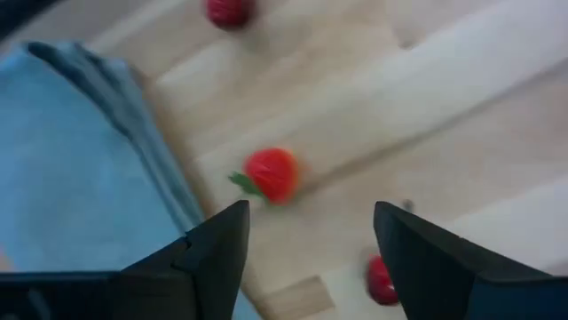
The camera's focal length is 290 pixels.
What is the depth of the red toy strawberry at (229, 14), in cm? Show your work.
Actual size ≈ 1.9 cm
Opposite edges: (207, 14), (251, 14)
Size in pixels = 251 - 207 = 44 px
Distance = focal length · actual size / size in pixels = 290 · 1.9 / 44 = 12.5 cm
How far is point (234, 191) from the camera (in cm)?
15.3
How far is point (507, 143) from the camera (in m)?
0.136
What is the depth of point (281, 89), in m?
0.139
